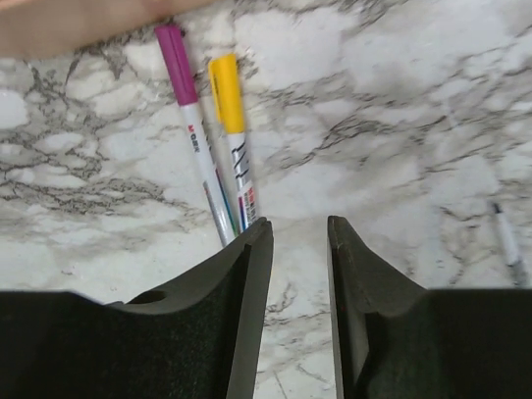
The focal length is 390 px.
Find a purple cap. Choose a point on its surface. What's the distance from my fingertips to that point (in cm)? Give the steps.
Where the fingertips would meet: at (299, 224), depth: about 14.9 cm
Purple cap: at (169, 34), depth: about 19.2 cm
Forward = object depth - fingertip depth = 19.2 - 14.9 = 4.3 cm
Right of the fingertips: about -6.7 cm
Down from the fingertips: about -9.0 cm
Straight-line distance = sqrt(forward^2 + right^2 + down^2) = sqrt(4.3^2 + (-6.7)^2 + (-9.0)^2) = 12.0 cm
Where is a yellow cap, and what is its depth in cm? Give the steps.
Position in the image: (221, 69)
Edge pixels: (221, 57), (231, 133)
Apparent span = sqrt((231 - 221)^2 + (133 - 57)^2) = 77 px
True span: about 3.9 cm
Distance from the camera = focal length * true span / apparent span = 390 * 3.9 / 77 = 19.8 cm
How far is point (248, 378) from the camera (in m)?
0.101
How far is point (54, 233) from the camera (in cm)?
22.6
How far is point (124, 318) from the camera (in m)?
0.042
